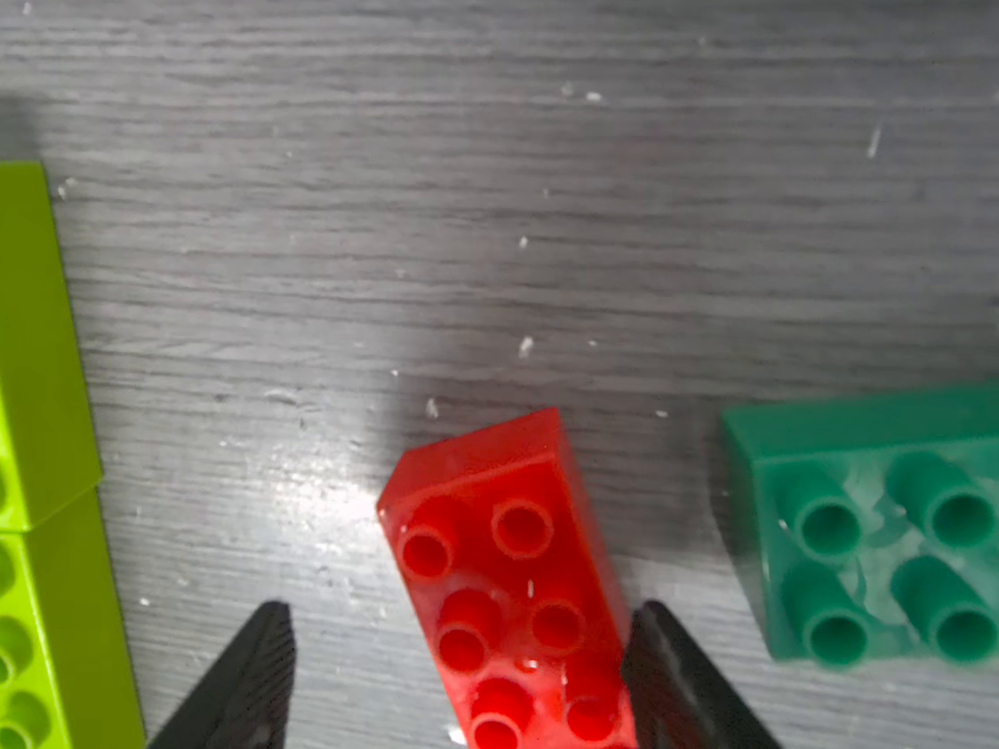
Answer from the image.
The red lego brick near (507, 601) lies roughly 0.009 m from the fingertips.
